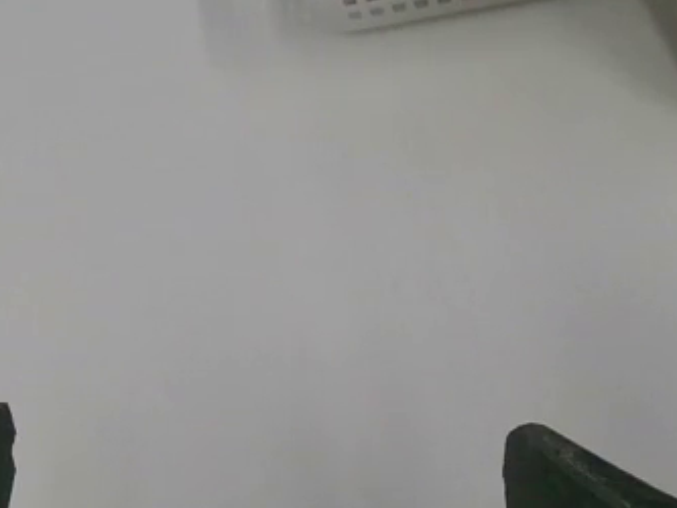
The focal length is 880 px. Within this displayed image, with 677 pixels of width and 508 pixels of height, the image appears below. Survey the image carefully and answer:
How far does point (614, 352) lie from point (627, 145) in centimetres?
9.5

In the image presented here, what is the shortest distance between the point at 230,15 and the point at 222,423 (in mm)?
225

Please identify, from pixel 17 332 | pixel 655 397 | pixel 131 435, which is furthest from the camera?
pixel 17 332

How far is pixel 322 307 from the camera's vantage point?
378 mm

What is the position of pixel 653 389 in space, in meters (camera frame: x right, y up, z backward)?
(0.117, -0.051, -0.335)

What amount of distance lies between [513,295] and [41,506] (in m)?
0.217

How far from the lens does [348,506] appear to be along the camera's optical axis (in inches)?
13.15

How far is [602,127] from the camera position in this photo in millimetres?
394

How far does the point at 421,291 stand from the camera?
1.222ft

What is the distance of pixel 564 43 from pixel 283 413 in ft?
0.696

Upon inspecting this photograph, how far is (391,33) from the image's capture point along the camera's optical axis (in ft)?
1.454

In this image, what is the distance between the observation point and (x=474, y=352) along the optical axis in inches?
13.98

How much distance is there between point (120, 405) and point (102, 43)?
213 millimetres

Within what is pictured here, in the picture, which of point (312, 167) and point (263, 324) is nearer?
point (263, 324)

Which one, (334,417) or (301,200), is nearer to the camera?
(334,417)

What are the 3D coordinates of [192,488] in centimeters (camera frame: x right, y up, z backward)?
(-6.0, -9.6, -34.9)

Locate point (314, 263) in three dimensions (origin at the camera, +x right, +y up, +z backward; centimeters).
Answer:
(-1.1, -0.5, -38.9)

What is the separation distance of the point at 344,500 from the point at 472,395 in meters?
0.065

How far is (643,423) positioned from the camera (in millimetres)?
329

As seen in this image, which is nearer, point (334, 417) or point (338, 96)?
point (334, 417)

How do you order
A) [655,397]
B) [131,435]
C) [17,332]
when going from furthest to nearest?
[17,332] > [131,435] > [655,397]

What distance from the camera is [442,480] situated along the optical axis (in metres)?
0.332

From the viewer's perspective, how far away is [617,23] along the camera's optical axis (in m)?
0.419
